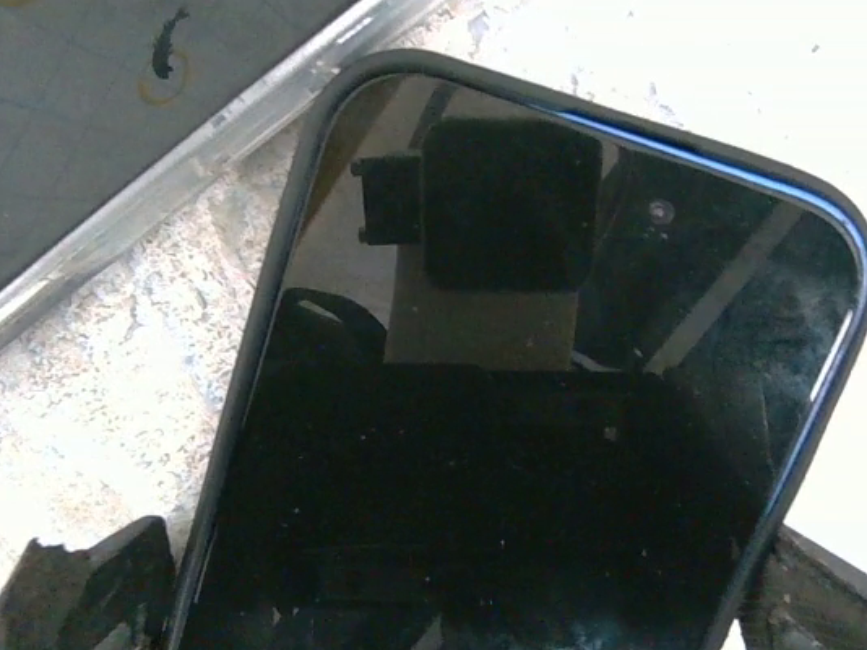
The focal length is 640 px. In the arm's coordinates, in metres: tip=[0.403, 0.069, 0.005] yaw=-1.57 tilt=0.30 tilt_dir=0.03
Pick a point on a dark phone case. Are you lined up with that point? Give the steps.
Dark phone case: pixel (396, 62)
Where the gripper would land: (455, 551)
Offset right in the image ≈ -0.007 m
Offset up in the image ≈ 0.068 m
Image right, in the arm's axes = (cos(yaw), sin(yaw)) = (cos(-1.57), sin(-1.57)) = (0.001, -1.000)
Image up, in the arm's axes = (-sin(yaw), cos(yaw)) = (1.000, 0.001)
Move = offset right × image right + offset up × image up = -0.007 × (0.001, -1.000) + 0.068 × (1.000, 0.001) = (0.068, 0.007) m
New position = tip + move = (0.403, 0.069) + (0.068, 0.007) = (0.471, 0.076) m
Length of the move = √(0.068² + 0.007²) = 0.068 m
Lined up (within 0.02 m)? 0.068 ≥ 0.02, so no
